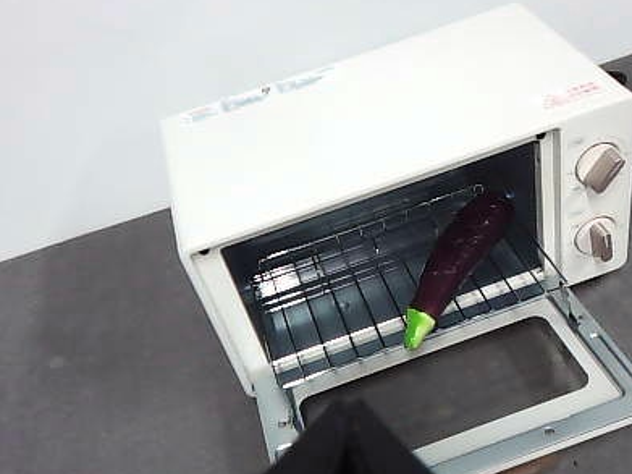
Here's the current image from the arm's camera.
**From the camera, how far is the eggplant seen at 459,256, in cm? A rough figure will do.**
about 60 cm

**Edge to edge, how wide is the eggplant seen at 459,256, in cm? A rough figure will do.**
about 4 cm

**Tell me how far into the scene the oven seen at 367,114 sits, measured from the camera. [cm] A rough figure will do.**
about 60 cm

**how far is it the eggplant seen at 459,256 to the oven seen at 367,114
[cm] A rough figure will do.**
about 14 cm

